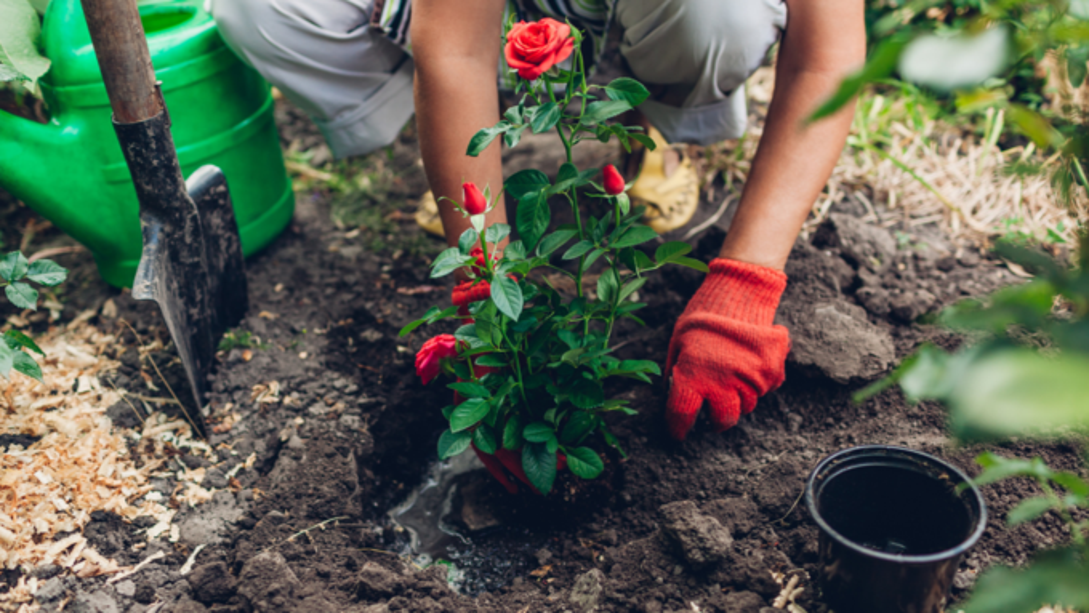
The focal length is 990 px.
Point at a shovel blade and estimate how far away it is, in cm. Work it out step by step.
Position in the image: (184, 250)
Endpoints: (159, 116), (204, 432)
Apparent span = √((204 - 159)² + (432 - 116)²) = 319 px
Real span ≈ 28.2 cm
Distance = focal length · real span / apparent span = 990 · 28.2 / 319 = 87.5 cm
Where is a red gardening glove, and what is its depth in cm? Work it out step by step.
Position in the image: (726, 346)
Endpoints: (683, 439), (758, 266)
Apparent span = √((758 - 683)² + (439 - 266)²) = 189 px
Real span ≈ 14.4 cm
Distance = focal length · real span / apparent span = 990 · 14.4 / 189 = 75.4 cm
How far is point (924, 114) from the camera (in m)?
1.193
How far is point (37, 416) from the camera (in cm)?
84.2
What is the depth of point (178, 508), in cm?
79.3
